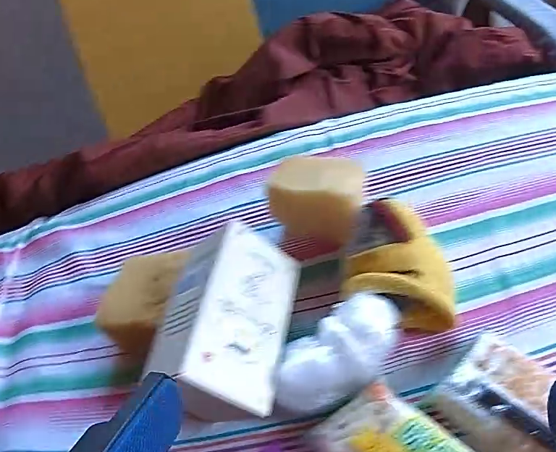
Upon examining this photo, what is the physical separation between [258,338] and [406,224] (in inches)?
4.01

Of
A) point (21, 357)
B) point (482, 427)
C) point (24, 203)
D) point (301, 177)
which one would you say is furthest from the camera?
point (24, 203)

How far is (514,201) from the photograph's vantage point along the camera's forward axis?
0.284 metres

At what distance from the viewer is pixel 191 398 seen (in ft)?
0.689

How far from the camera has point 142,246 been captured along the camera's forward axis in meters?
0.364

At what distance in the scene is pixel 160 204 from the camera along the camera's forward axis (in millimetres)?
396

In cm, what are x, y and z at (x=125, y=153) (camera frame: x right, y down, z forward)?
(-16.3, -7.5, 44.8)

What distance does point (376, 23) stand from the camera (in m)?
0.538

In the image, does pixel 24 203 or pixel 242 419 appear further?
pixel 24 203

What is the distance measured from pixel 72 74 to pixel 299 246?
789 millimetres

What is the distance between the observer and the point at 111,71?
853 millimetres

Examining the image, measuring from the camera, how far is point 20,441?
26.3 centimetres

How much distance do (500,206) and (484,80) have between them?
28.5 cm

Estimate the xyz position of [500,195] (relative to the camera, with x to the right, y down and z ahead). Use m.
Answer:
(0.159, -0.023, 0.292)

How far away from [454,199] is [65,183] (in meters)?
0.391

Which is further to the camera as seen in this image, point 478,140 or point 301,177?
point 478,140

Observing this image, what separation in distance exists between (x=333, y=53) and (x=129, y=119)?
54.9 centimetres

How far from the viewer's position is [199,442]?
234 mm

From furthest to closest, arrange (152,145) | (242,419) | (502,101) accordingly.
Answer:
(152,145) → (502,101) → (242,419)

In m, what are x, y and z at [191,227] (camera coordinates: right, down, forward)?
(-0.071, 0.001, 0.362)

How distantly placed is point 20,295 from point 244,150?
0.862 ft

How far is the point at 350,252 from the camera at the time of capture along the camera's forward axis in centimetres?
25.0

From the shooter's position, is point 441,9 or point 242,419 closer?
point 242,419
